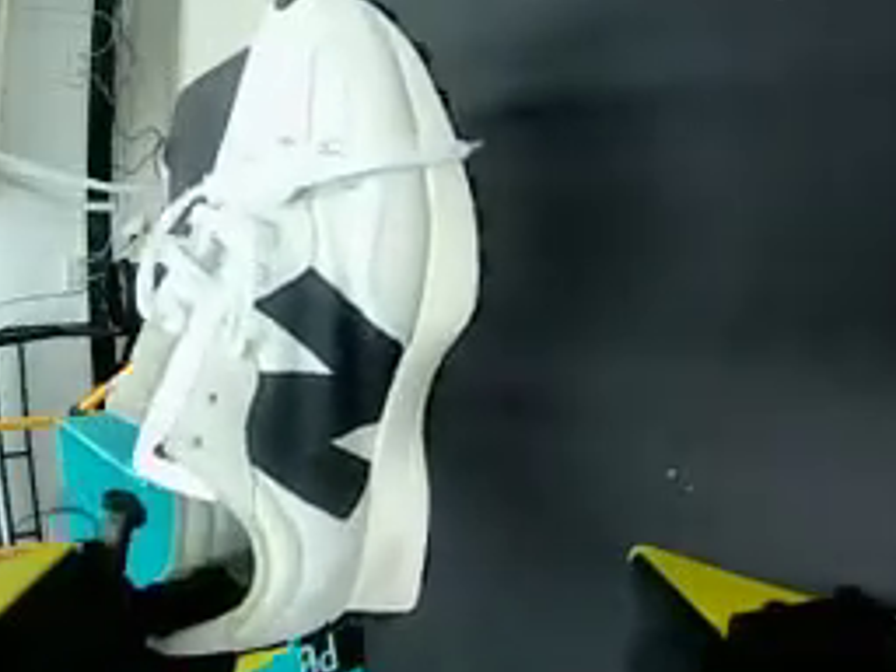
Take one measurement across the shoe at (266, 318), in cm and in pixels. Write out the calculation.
Actual span ≈ 12.7 cm
Edges: (145, 318), (467, 318)
Span in pixels = 467 - 145 = 322 px
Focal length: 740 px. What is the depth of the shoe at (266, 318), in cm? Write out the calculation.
Depth = focal length × actual span / span in pixels = 740 × 12.7 / 322 = 29.2 cm
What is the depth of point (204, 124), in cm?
83.0
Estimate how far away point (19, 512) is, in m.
3.07
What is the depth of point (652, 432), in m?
0.39
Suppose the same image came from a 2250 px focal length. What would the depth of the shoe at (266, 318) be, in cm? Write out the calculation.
Depth = focal length × actual span / span in pixels = 2250 × 12.7 / 322 = 88.7 cm
